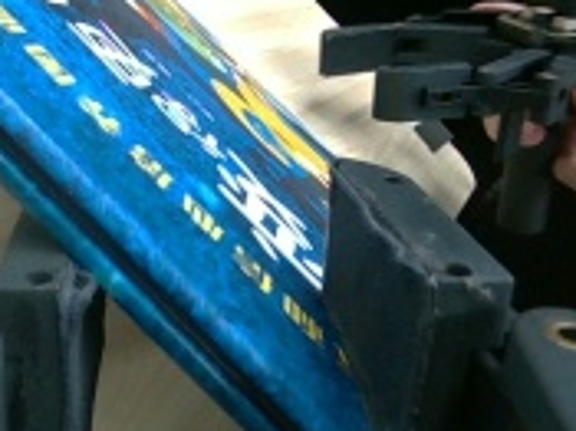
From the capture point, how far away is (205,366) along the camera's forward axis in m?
0.083

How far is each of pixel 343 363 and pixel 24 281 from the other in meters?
0.048

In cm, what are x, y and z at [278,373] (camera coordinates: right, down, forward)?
(-0.2, 1.8, 8.4)

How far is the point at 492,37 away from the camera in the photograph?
14.89 inches

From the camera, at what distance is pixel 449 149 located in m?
0.505

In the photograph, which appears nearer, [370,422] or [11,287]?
[11,287]

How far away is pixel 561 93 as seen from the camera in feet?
1.096

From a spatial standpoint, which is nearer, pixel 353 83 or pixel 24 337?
pixel 24 337

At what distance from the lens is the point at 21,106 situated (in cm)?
7.7

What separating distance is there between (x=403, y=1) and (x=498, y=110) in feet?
1.810

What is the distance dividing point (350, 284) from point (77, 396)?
0.040 m

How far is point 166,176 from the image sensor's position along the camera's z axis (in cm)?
10.6

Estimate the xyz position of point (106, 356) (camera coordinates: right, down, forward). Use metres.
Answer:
(-0.052, 0.041, 0.202)

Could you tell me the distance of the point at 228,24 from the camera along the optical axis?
1.287ft

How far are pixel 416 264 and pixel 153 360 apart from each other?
14.7cm

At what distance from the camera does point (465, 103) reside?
1.068 ft

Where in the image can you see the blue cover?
(120,87)

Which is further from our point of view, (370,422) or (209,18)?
(209,18)
